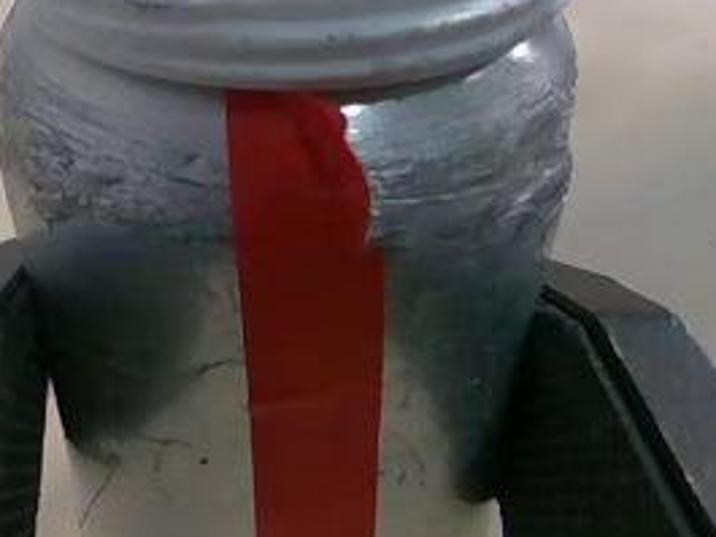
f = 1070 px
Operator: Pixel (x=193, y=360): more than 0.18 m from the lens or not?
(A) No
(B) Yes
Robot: A
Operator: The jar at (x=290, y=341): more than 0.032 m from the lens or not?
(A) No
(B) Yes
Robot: B
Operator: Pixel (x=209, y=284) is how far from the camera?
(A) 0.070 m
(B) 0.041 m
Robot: A
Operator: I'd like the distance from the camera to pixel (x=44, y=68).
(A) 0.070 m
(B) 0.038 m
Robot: A
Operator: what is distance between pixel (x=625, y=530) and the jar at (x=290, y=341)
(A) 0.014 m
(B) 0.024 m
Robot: B
